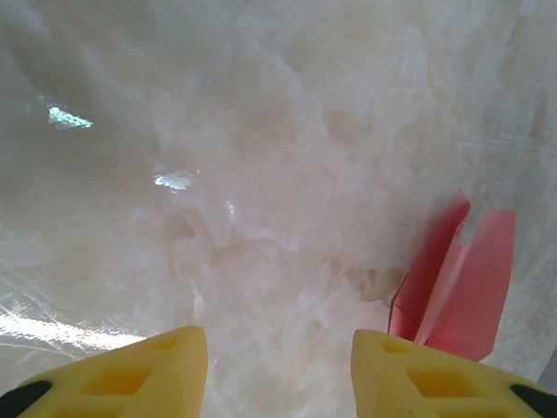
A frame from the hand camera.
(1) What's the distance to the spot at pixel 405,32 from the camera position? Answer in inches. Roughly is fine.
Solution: 7in
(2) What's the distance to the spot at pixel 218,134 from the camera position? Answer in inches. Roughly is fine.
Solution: 6in
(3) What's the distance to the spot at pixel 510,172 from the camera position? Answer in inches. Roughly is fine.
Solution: 12in
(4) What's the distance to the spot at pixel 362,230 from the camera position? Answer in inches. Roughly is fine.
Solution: 8in
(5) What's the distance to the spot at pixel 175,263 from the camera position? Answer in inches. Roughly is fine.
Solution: 6in
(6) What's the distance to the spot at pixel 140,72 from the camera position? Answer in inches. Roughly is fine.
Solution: 5in
